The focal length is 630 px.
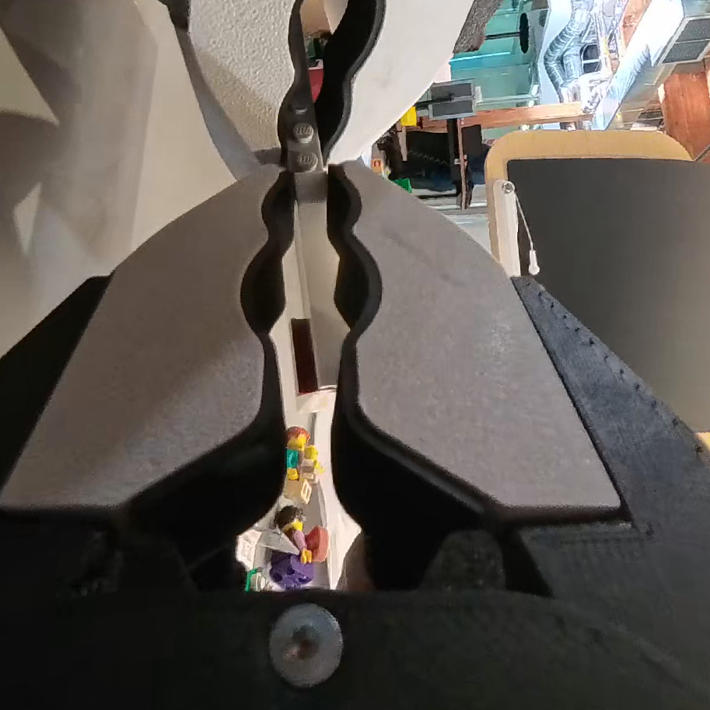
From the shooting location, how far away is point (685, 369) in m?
0.680

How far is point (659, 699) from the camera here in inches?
2.19

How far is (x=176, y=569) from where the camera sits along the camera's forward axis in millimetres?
63

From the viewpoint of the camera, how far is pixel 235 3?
0.111 metres

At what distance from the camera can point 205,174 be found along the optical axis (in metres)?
0.236

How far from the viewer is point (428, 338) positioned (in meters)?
0.086

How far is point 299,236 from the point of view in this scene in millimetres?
135

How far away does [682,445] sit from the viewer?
0.077 metres
